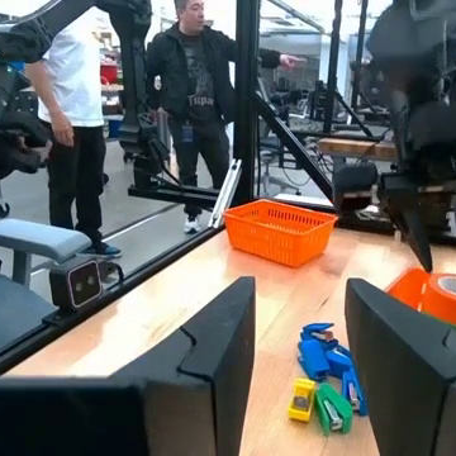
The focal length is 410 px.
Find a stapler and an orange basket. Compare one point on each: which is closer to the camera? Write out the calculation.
Stapler: pixel (335, 411), depth ≈ 32.1 cm
Orange basket: pixel (278, 232), depth ≈ 58.4 cm
Comparison: 32.1 < 58.4
Answer: stapler
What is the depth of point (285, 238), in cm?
58.1
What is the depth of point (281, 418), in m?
0.319
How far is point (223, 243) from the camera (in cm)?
67.2
